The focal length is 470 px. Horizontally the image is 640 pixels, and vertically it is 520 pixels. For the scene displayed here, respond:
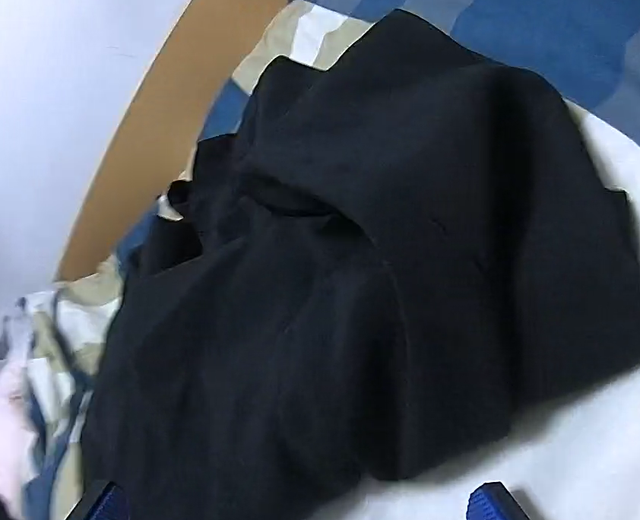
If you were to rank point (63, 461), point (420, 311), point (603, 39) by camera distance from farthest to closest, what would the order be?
point (63, 461) > point (603, 39) > point (420, 311)

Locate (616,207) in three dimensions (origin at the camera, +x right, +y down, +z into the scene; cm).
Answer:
(8.5, -2.0, 11.8)

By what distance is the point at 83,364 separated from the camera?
821mm

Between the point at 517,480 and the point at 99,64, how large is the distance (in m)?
1.083

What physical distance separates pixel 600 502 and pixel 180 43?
39.21 inches

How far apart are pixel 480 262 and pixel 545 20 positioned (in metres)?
0.166

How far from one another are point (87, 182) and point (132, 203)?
14.5 cm

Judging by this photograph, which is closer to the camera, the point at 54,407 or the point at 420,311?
the point at 420,311

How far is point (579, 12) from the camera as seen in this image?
0.178 m

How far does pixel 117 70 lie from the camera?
91.9cm

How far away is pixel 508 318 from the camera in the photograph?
0.398 ft

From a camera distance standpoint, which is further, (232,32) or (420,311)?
(232,32)

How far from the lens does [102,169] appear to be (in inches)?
41.37

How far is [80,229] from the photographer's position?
115.3 cm

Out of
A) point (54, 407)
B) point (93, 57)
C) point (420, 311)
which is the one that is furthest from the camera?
point (93, 57)

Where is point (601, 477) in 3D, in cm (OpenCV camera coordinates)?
(7.0, 4.8, 9.0)

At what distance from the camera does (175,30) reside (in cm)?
85.1

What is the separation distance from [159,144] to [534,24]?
93.8 centimetres

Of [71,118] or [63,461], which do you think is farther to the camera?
[71,118]

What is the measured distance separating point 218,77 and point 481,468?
94.1cm

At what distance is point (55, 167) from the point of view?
1.063m

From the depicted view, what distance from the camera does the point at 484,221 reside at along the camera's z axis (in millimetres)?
127

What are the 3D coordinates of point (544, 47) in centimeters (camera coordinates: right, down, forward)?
(10.8, -10.9, 19.5)
